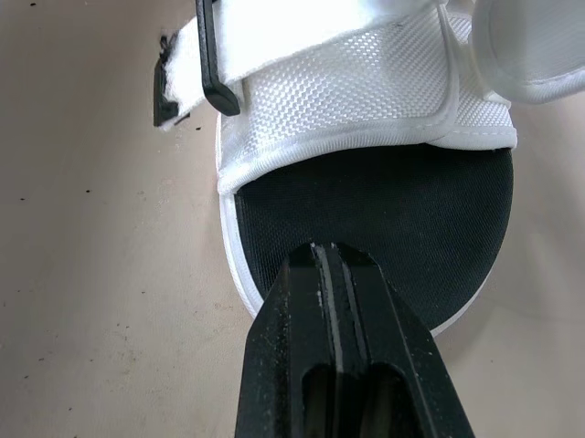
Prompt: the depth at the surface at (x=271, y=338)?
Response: Roughly 6.2 cm.

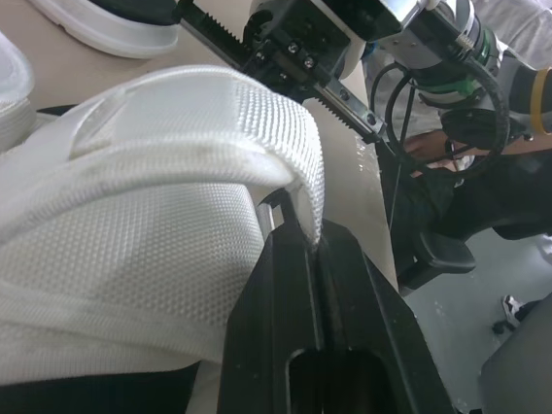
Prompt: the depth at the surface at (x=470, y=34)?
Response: Roughly 24.9 cm.

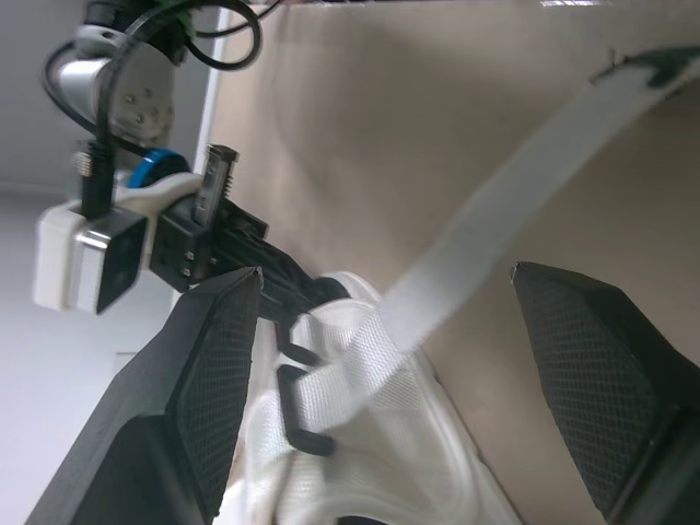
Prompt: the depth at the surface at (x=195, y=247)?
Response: Roughly 22.0 cm.

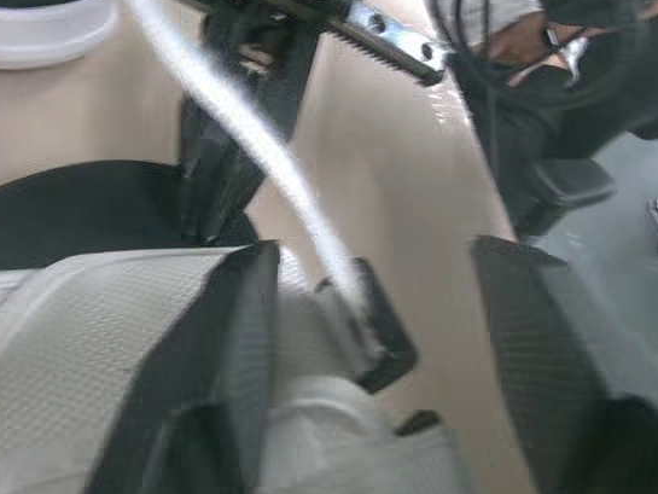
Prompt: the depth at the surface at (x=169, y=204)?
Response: Roughly 14.5 cm.

